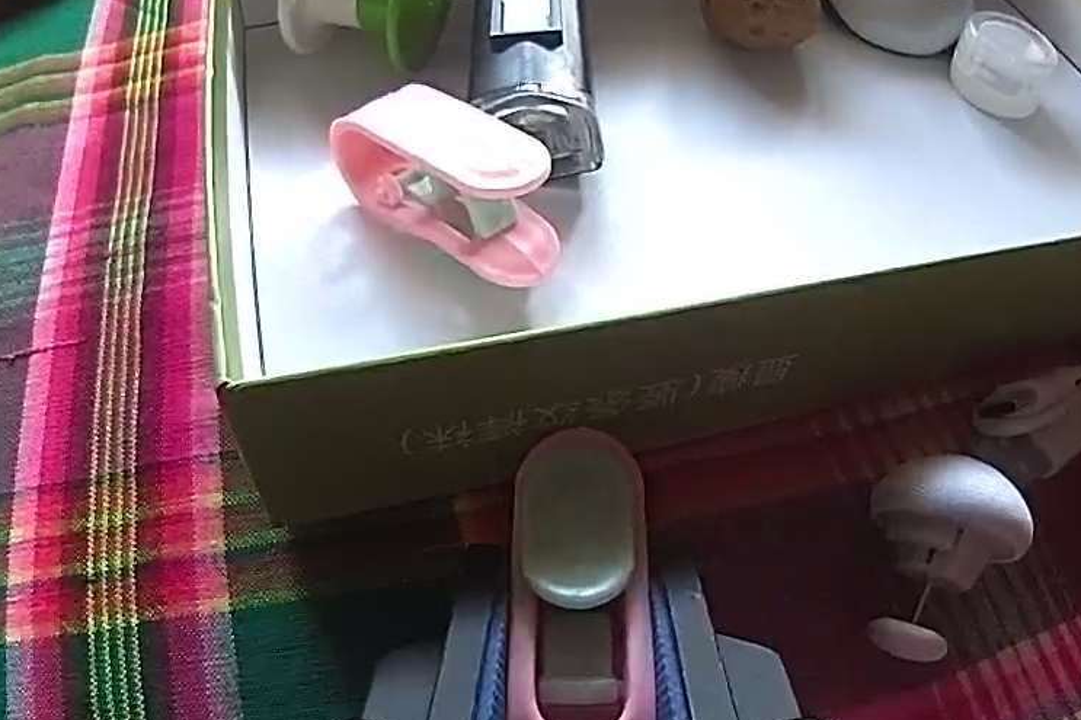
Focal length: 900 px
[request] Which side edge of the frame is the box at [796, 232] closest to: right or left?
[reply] right
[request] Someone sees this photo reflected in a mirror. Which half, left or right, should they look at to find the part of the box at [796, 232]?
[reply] left
